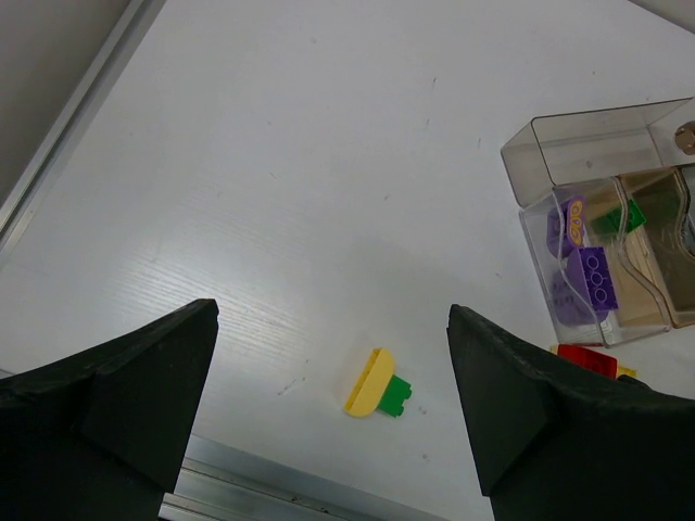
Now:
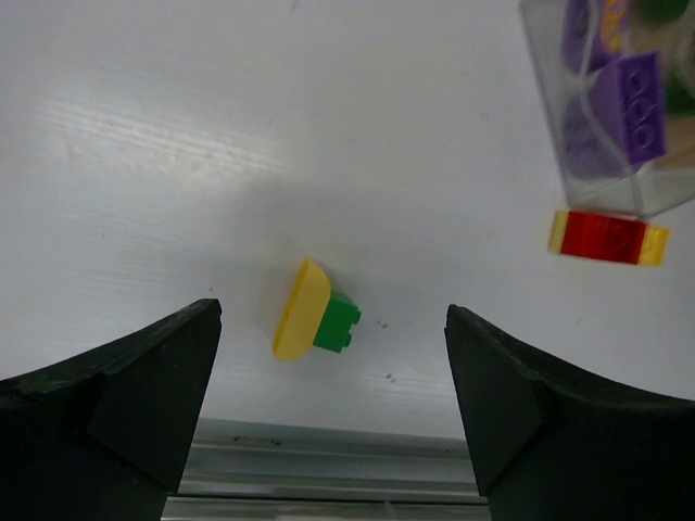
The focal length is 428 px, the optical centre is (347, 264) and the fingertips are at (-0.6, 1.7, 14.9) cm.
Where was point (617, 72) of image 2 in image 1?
[580, 255]
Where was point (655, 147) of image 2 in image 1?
[609, 302]
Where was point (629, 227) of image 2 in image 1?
[602, 359]
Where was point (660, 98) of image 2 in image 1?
[609, 273]
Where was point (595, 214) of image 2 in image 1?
[576, 346]
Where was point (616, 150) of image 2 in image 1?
[584, 301]
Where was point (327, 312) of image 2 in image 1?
[388, 386]
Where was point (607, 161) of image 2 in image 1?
[580, 309]
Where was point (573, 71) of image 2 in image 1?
[554, 254]
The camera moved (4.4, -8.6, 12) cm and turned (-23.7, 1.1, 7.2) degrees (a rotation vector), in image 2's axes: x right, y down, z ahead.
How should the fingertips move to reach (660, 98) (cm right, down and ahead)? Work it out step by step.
Match in image 1: (609, 273)
Lens distortion: small
Without the rotation = (609, 273) rotated by (23.7, -1.1, -7.2) degrees = (610, 51)
Disparity in x = 610 - 660 = -50 px
Pixels from centre = 610 - 347 = 263 px
Depth = (focal length * move right - pixels from centre * move ahead) / disparity = (428 * 4.4 - 263 * 12) / (-50) = (1883.2 - 3156) / (-50) = -1272.8 / (-50) = 25.5 cm
Right of the camera ~ 18.9 cm
Down from the camera ~ -10.1 cm
From the fingertips = (right, down, depth) - fingertips = (18.9, -10.1, 25.5) - (-0.6, 1.7, 14.9) = (19.5, -11.8, 10.6) cm
Between the fingers? no
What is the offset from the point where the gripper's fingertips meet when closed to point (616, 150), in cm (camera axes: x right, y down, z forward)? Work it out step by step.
Match in image 1: (584, 301)
Lens distortion: small
Without the rotation = (584, 301) rotated by (23.7, -1.1, -7.2) degrees = (580, 87)
Disparity in y = 87 - 150 = -63 px
Pixels from centre = 87 - 264 = -177 px
Depth = (focal length * move down - pixels from centre * move ahead) / disparity = (428 * (-8.6) - (-177) * 12) / (-63) = (-3680.8 - (-2124)) / (-63) = -1556.8 / (-63) = 24.7 cm
Right of the camera ~ 15.7 cm
Down from the camera ~ -6.7 cm
From the fingertips = (right, down, depth) - fingertips = (15.7, -6.7, 24.7) - (-0.6, 1.7, 14.9) = (16.3, -8.4, 9.8) cm
Between the fingers? no
